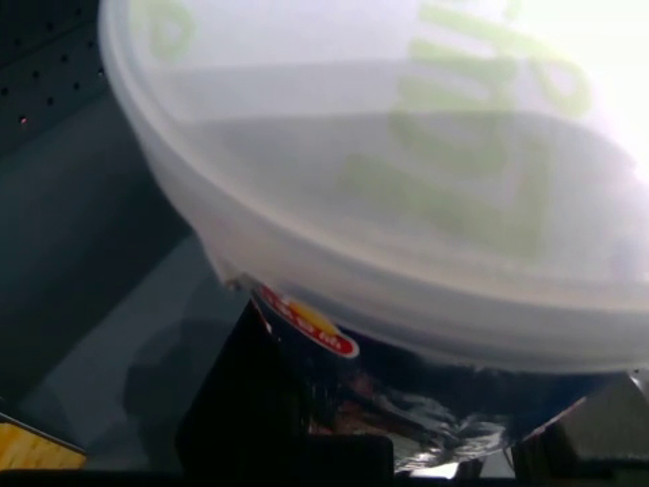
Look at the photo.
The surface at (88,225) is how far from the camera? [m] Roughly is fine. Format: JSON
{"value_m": 0.32}

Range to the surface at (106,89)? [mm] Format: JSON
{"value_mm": 395}

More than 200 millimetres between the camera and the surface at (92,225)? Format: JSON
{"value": true}

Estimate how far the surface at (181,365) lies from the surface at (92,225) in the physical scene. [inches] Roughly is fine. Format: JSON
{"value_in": 5}

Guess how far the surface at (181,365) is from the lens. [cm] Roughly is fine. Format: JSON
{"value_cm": 26}

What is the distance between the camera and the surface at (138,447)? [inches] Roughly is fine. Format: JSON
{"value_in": 9}

